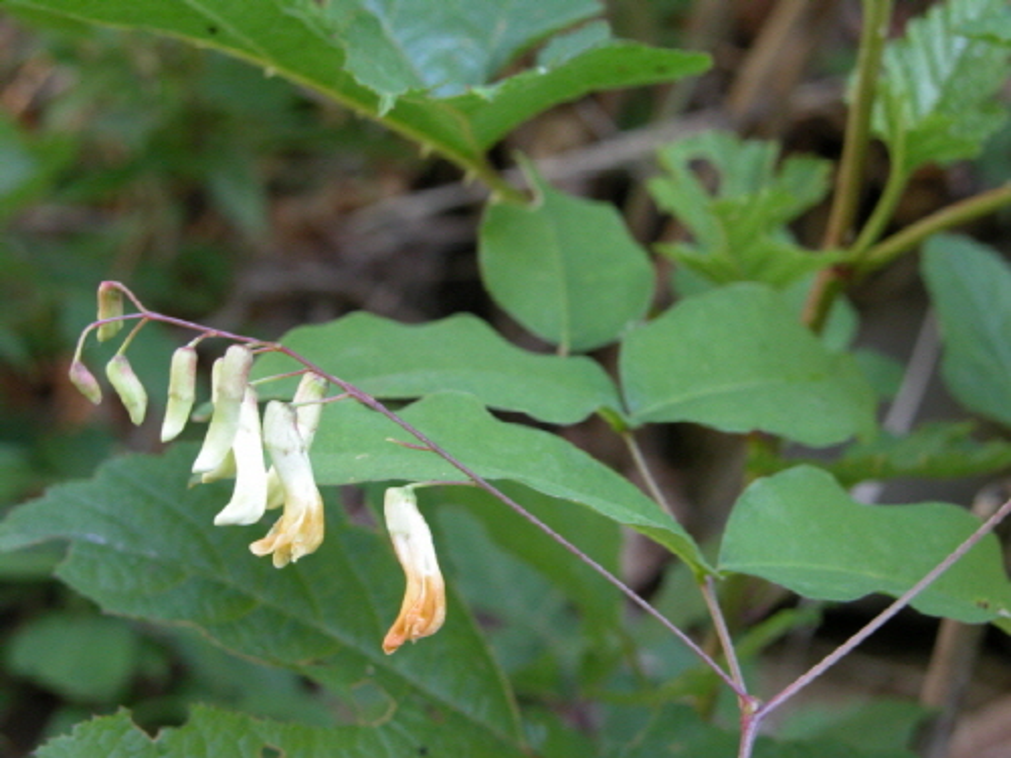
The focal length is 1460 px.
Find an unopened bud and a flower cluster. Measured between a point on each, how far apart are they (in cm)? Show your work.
Unopened bud: pixel (225, 407), depth ≈ 13.7 cm
Flower cluster: pixel (284, 453), depth ≈ 13.4 cm
Difference in the image plane ≈ 0.7 cm
Depth difference = 13.7 - 13.4 = 0.3 cm
Distance = √(difference in the image plane² + depth difference²) = √(0.7² + 0.3²) = 0.8 cm
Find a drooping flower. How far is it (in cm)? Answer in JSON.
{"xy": [415, 571], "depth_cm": 13.7}
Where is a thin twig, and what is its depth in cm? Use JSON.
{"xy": [468, 474], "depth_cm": 13.1}
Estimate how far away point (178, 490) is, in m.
0.167
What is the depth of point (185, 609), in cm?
16.2
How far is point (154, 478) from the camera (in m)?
0.167
